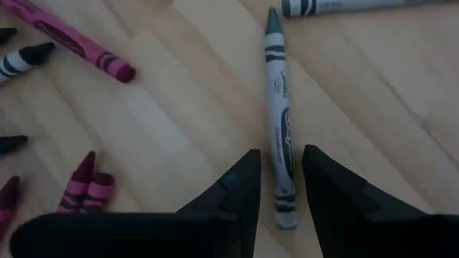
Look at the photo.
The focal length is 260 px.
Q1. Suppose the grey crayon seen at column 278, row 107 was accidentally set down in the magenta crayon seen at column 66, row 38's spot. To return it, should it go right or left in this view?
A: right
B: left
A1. A

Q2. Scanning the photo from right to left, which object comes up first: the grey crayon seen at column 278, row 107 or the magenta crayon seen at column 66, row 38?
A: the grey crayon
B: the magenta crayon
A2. A

